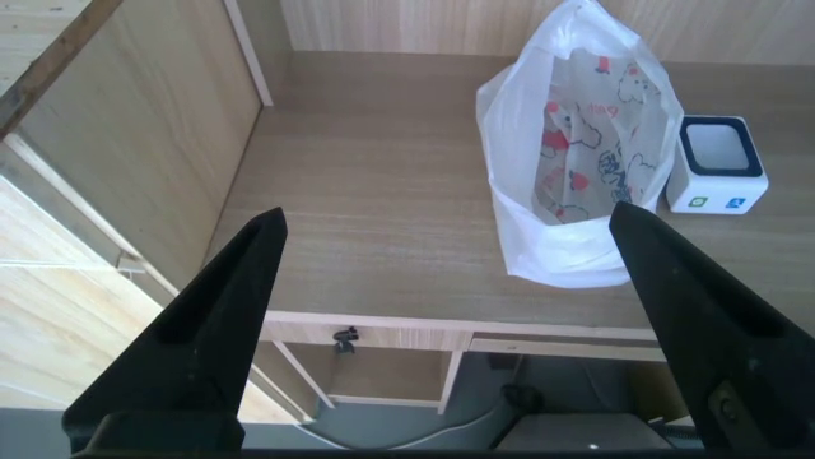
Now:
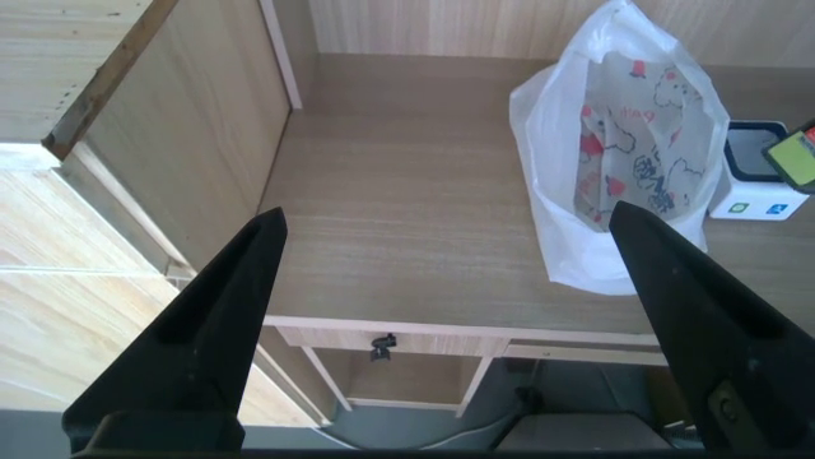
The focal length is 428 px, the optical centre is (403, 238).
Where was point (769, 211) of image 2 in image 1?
[728, 204]
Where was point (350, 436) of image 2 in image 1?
[335, 434]
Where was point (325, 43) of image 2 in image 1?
[298, 41]
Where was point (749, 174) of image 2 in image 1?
[707, 168]
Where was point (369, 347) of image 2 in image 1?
[333, 341]
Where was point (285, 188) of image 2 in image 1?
[252, 183]
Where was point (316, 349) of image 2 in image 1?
[287, 344]
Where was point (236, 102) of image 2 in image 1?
[196, 98]
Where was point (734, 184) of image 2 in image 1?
[692, 178]
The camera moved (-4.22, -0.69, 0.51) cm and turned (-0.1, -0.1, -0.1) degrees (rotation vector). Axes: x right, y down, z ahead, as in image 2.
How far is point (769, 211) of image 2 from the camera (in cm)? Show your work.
Same point in image 1: (728, 204)
Lens distortion: small
Corrected for the turn = (728, 204) rotated by (0.1, 0.1, 0.1) degrees = (729, 204)
Parallax in x = 729 - 769 = -40 px
Pixels from centre = 729 - 403 = 326 px
Depth = (focal length * move right - pixels from centre * move ahead) / parallax = (428 * (-4.22) - 326 * 0.51) / (-40) = (-1806.16 - 166.26) / (-40) = -1972.42 / (-40) = 49.3 cm
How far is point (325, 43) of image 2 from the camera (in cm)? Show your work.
Same point in image 1: (298, 41)
Lens distortion: small
Corrected for the turn = (298, 41) rotated by (0.1, 0.1, 0.1) degrees = (299, 40)
Parallax in x = 299 - 325 = -26 px
Pixels from centre = 299 - 403 = -104 px
Depth = (focal length * move right - pixels from centre * move ahead) / parallax = (428 * (-4.22) - (-104) * 0.51) / (-26) = (-1806.16 - (-53.04)) / (-26) = -1753.12 / (-26) = 67.4 cm
